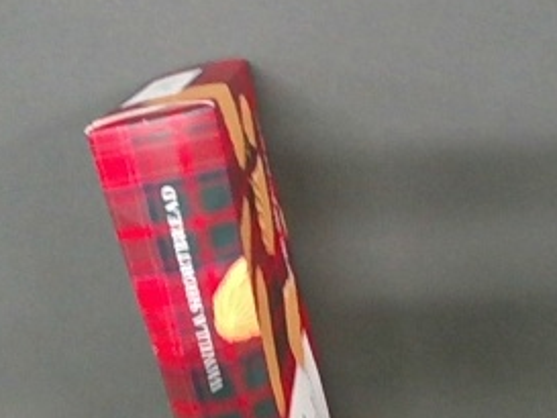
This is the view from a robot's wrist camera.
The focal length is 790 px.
depth reading for the spot at [7, 331]:
37.0 cm
the red cookie box at [223, 337] distance from the spot at [19, 337]:
15.5 cm
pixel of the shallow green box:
no shallow green box in this image
